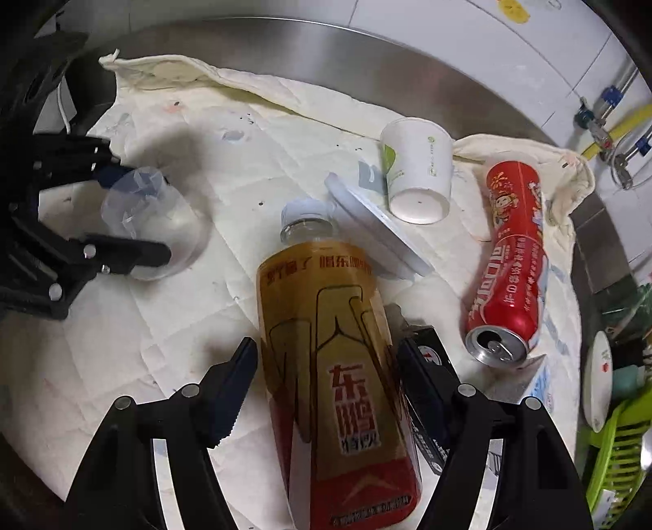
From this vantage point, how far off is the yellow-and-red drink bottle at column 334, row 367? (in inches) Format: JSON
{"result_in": 3.6}
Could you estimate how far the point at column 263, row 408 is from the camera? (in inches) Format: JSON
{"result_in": 5.3}
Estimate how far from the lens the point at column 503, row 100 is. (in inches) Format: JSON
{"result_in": 8.1}
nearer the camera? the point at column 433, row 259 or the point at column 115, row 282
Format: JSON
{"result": "point at column 115, row 282"}
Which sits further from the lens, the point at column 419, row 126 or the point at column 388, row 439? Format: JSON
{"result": "point at column 419, row 126"}
